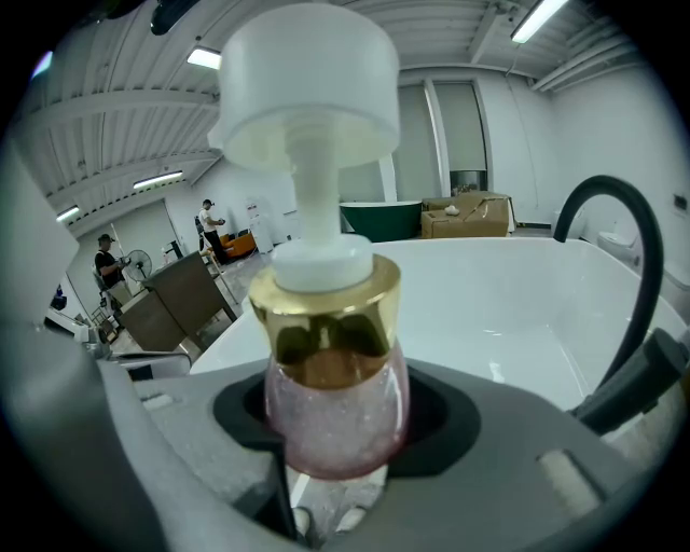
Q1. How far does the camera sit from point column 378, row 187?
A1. Around 2.70 m.

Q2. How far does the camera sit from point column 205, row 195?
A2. Around 3.81 m.

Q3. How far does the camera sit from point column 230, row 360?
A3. Around 0.33 m.

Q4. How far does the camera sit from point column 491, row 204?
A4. Around 1.10 m.

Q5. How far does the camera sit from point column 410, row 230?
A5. Around 2.31 m.

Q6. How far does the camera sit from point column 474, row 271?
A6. Around 0.59 m.

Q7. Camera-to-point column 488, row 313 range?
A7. Around 0.59 m.

